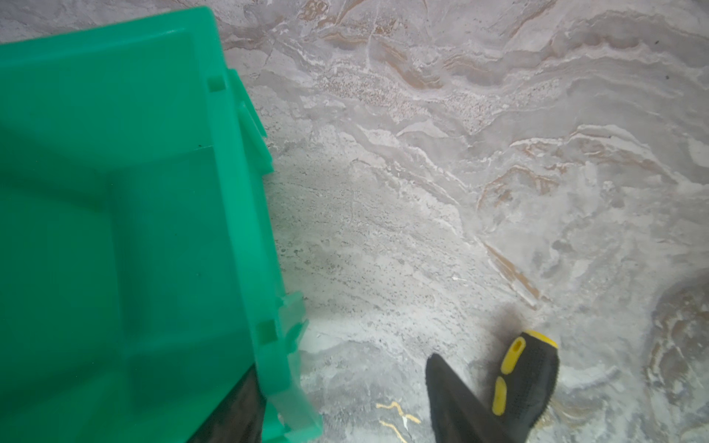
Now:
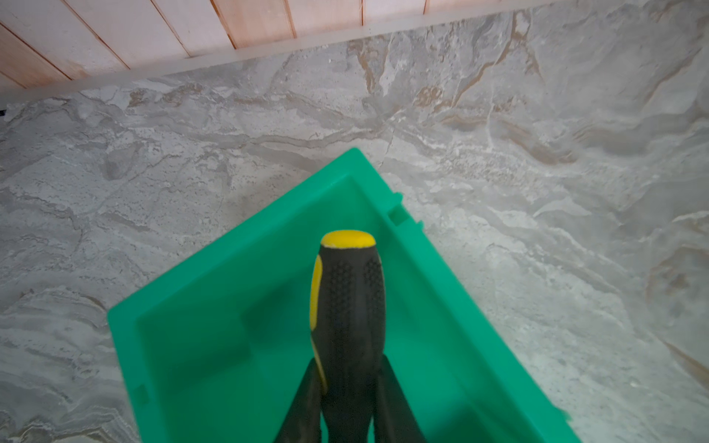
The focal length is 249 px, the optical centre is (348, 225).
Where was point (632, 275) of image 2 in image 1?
[470, 190]
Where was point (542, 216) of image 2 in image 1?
[404, 136]
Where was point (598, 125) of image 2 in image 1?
[467, 55]
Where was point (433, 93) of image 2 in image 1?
[319, 7]
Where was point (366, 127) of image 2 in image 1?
[246, 36]
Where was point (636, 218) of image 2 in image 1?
[483, 141]
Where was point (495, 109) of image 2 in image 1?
[377, 30]
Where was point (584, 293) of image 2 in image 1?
[429, 204]
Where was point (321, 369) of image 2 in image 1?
moved
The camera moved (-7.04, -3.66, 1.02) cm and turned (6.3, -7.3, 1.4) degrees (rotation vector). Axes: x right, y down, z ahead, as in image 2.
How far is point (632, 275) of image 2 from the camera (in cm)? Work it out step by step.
Same point in image 1: (470, 190)
Lens distortion: small
Without the rotation = (470, 190) rotated by (-6.3, 7.3, -1.4) degrees = (510, 213)
Disparity in x = 510 - 632 = -122 px
Pixels from centre = 510 - 348 = 162 px
Depth = (focal length * move right - pixels from centre * move ahead) / disparity = (249 * (-7.04) - 162 * 1.02) / (-122) = (-1752.96 - 165.24) / (-122) = -1918.2 / (-122) = 15.7 cm
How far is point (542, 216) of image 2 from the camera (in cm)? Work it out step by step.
Same point in image 1: (404, 136)
Lens distortion: small
Without the rotation = (404, 136) rotated by (-6.3, 7.3, -1.4) degrees = (434, 162)
Disparity in x = 434 - 542 = -108 px
Pixels from centre = 434 - 348 = 86 px
Depth = (focal length * move right - pixels from centre * move ahead) / disparity = (249 * (-7.04) - 86 * 1.02) / (-108) = (-1752.96 - 87.72) / (-108) = -1840.68 / (-108) = 17.0 cm
